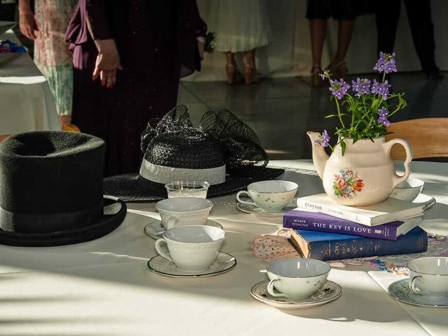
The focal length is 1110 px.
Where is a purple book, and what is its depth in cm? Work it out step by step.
Position in the image: (346, 226)
Edge pixels: (282, 219), (417, 225)
Size in pixels = sqrt((417 - 282)^2 + (225 - 219)^2) = 135 px
Actual size ≈ 22.7 cm
Distance from the camera = focal length * actual size / size in pixels = 1110 * 22.7 / 135 = 186.6 cm
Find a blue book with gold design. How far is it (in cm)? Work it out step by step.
Position in the image: (354, 244)
Edge pixels: (292, 243), (426, 244)
Size in pixels = sqrt((426 - 292)^2 + (244 - 243)^2) = 134 px
Actual size ≈ 22.4 cm
Distance from the camera = focal length * actual size / size in pixels = 1110 * 22.4 / 134 = 185.6 cm
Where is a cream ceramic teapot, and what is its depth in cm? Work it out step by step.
Position in the image: (359, 170)
Edge pixels: (316, 170), (410, 170)
Size in pixels = 410 - 316 = 94 px
Actual size ≈ 16.1 cm
Distance from the camera = focal length * actual size / size in pixels = 1110 * 16.1 / 94 = 190.1 cm
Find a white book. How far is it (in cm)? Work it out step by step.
Position in the image: (362, 212)
Edge pixels: (297, 204), (423, 214)
Size in pixels = sqrt((423 - 297)^2 + (214 - 204)^2) = 126 px
Actual size ≈ 21.3 cm
Distance from the camera = focal length * actual size / size in pixels = 1110 * 21.3 / 126 = 187.6 cm
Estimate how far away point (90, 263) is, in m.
1.87
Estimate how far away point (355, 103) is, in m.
1.89
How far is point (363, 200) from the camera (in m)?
1.91
